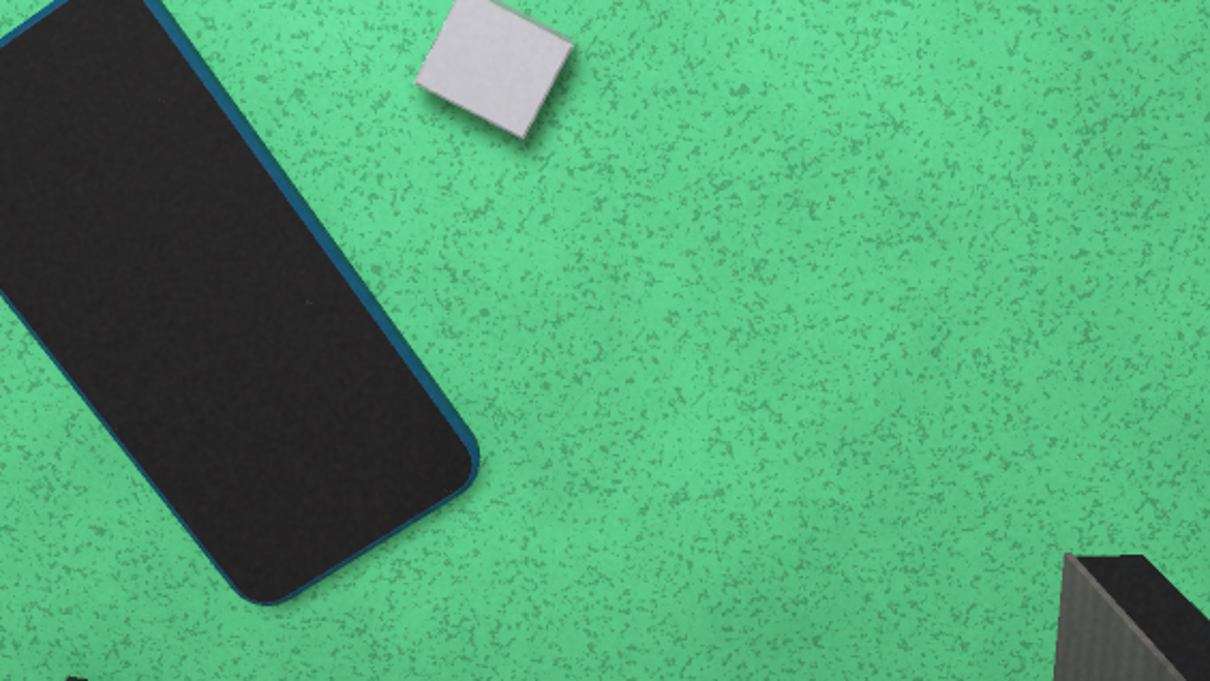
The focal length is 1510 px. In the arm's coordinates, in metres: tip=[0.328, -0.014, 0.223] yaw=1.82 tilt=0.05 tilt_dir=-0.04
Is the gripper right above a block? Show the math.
Block: pixel (493, 61)
Going straight down, the gripper lands at: (510, 158)
Offset right in the picture ≈ -0.005 m
Offset up in the picture ≈ 0.026 m
Picture right, in the arm's axes = (cos(yaw), sin(yaw)) = (cos(1.82), sin(1.82)) = (-0.247, 0.969)
Picture up, in the arm's axes = (-sin(yaw), cos(yaw)) = (-0.969, -0.247)
Move = offset right · picture right + offset up · picture up = -0.005 · (-0.247, 0.969) + 0.026 · (-0.969, -0.247) = (-0.024, -0.011) m
Target = tip + move = (0.328, -0.014) + (-0.024, -0.011) = (0.304, -0.025) m
Length of the move = √((-0.024)² + (-0.011)²) = 0.026 m
Lined up (within 0.02 m)? 0.026 ≥ 0.02, so no
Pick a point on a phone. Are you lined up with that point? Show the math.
Phone: pixel (185, 288)
Going straight down, the gripper lands at: (510, 158)
Offset right in the picture ≈ -0.081 m
Offset up in the picture ≈ -0.032 m
Picture right, in the arm's axes = (cos(yaw), sin(yaw)) = (cos(1.82), sin(1.82)) = (-0.247, 0.969)
Picture up, in the arm's axes = (-sin(yaw), cos(yaw)) = (-0.969, -0.247)
Move = offset right · picture right + offset up · picture up = -0.081 · (-0.247, 0.969) + (-0.032) · (-0.969, -0.247) = (0.051, -0.071) m
Target = tip + move = (0.328, -0.014) + (0.051, -0.071) = (0.379, -0.085) m
Length of the move = √(0.051² + (-0.071)²) = 0.087 m
Lined up (within 0.02 m)? 0.087 ≥ 0.02, so no
